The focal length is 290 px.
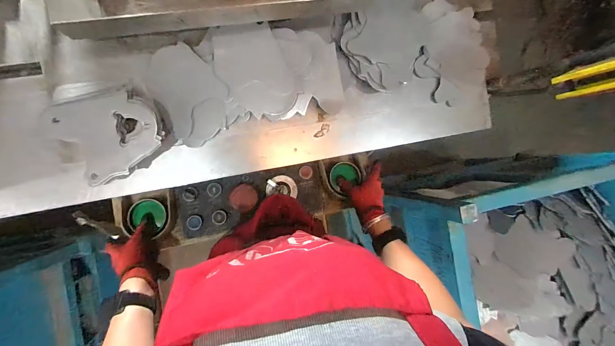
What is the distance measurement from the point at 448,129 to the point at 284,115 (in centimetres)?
37.0

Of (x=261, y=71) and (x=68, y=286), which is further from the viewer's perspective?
(x=68, y=286)

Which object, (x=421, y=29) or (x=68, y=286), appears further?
(x=68, y=286)

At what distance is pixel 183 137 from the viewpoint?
0.516m

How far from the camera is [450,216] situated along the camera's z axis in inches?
25.32

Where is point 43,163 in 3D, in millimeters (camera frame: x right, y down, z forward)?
(-433, -16, 471)

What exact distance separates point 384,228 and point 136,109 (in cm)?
46.6

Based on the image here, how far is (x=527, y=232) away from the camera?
74.5cm

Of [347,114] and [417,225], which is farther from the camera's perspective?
[417,225]

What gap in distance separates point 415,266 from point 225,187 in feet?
1.311

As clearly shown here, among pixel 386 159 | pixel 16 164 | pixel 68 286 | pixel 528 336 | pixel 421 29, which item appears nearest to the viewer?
pixel 16 164

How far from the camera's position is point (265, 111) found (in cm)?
52.8

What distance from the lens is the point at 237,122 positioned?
0.526m

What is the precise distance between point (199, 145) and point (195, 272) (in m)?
0.267

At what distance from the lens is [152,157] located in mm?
506

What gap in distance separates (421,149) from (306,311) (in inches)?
54.14

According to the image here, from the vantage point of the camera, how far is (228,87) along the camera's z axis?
0.505 meters

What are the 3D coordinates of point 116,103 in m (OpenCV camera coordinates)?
(-0.300, -0.108, 0.450)

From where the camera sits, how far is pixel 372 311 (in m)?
0.231

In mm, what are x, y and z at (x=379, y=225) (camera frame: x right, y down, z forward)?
(133, 98, 534)

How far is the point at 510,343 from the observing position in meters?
0.716

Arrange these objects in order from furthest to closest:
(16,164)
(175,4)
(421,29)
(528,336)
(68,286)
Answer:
(68,286), (528,336), (421,29), (16,164), (175,4)

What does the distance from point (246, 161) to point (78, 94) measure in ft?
0.943
